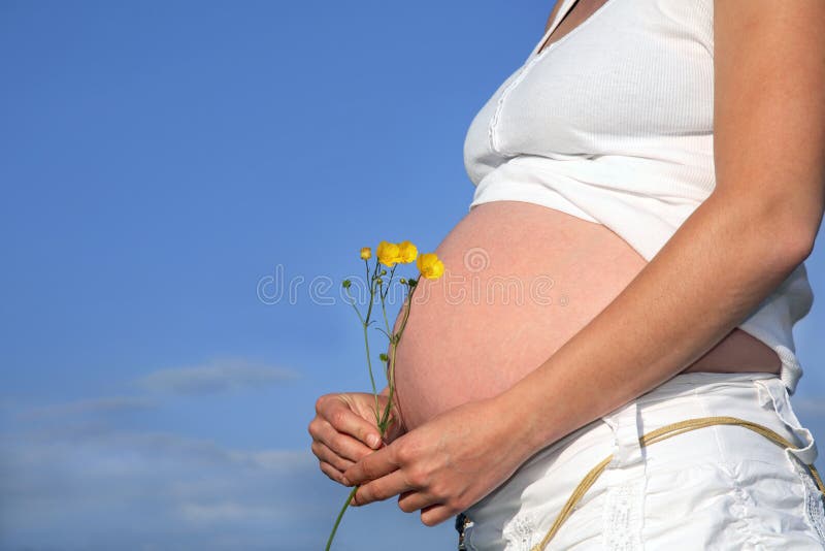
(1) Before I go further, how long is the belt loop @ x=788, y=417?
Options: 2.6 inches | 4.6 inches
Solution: 2.6 inches
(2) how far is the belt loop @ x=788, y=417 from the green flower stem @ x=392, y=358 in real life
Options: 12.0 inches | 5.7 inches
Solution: 12.0 inches
